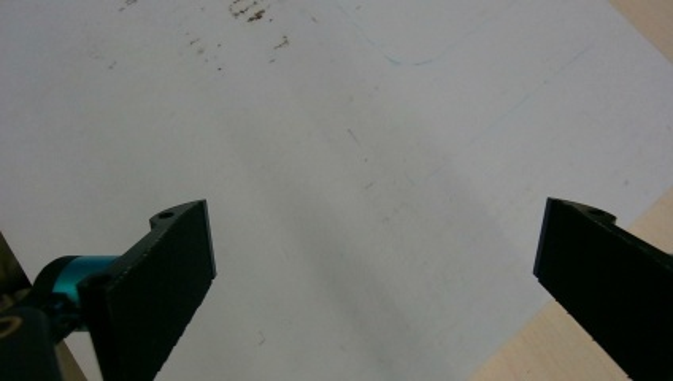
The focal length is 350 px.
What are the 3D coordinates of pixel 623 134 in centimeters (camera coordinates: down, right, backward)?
(-4.5, 23.2, -27.6)

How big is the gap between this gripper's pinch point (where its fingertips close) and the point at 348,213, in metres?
0.137

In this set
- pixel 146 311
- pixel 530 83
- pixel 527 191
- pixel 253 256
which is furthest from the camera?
pixel 530 83

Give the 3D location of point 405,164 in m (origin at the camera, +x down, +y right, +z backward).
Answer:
(-0.019, 0.052, -0.260)

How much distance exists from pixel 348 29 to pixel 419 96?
8.2 cm

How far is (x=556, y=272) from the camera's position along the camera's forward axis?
0.290 ft

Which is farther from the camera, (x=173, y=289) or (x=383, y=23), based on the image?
(x=383, y=23)

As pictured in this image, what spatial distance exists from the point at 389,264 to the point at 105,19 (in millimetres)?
294

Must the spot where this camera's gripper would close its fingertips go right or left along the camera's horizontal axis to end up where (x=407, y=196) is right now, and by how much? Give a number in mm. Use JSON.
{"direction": "right", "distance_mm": 44}

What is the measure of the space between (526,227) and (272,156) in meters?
0.195

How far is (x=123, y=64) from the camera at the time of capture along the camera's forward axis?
0.877 ft

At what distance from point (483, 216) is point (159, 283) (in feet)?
0.766

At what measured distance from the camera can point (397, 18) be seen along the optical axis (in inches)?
11.41

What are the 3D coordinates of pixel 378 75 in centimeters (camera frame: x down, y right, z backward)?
(-9.2, 3.4, -27.6)

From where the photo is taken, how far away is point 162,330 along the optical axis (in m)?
0.072

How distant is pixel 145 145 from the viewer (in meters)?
0.253

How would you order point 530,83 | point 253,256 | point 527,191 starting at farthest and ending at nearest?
point 530,83 > point 527,191 > point 253,256

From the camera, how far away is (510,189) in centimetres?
26.0

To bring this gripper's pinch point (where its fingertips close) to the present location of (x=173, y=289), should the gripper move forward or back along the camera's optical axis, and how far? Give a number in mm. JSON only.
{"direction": "back", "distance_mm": 35}

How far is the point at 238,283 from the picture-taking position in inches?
9.23

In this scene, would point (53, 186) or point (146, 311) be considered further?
point (53, 186)

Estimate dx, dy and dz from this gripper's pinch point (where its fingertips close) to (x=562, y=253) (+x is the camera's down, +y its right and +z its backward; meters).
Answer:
(0.009, 0.048, 0.026)

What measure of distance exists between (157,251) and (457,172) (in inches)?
9.08

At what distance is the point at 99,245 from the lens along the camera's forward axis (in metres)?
0.235

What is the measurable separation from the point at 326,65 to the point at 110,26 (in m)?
0.176

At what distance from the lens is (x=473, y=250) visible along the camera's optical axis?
0.814ft

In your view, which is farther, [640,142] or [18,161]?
[640,142]
